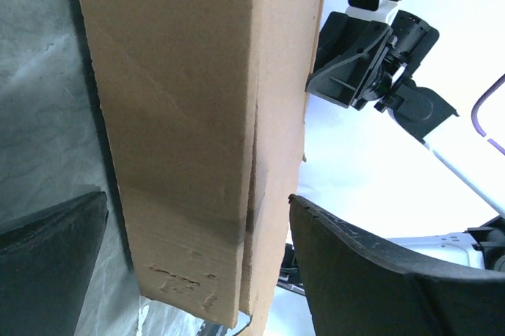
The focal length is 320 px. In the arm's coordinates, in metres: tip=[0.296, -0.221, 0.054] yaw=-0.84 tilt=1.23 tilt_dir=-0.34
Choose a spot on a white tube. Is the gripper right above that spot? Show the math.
White tube: at (455, 143)
Where the gripper would land: (119, 181)
Error right in the image ≈ 0.371 m
Error up in the image ≈ -0.067 m (measured in the arm's xy plane; from this camera angle, the point appears above the landing spot)
Image right, in the arm's axes = (cos(yaw), sin(yaw)) = (cos(-0.84), sin(-0.84)) = (0.667, -0.745)
Image up, in the arm's axes = (-sin(yaw), cos(yaw)) = (0.745, 0.667)
Move = error right × image right + error up × image up = 0.371 × (0.667, -0.745) + (-0.067) × (0.745, 0.667) = (0.198, -0.321) m
Target = tip + move = (0.296, -0.221) + (0.198, -0.321) = (0.494, -0.542) m
Distance to move = √(0.198² + (-0.321)²) = 0.377 m
Lined up (within 0.02 m)? 0.377 ≥ 0.02, so no
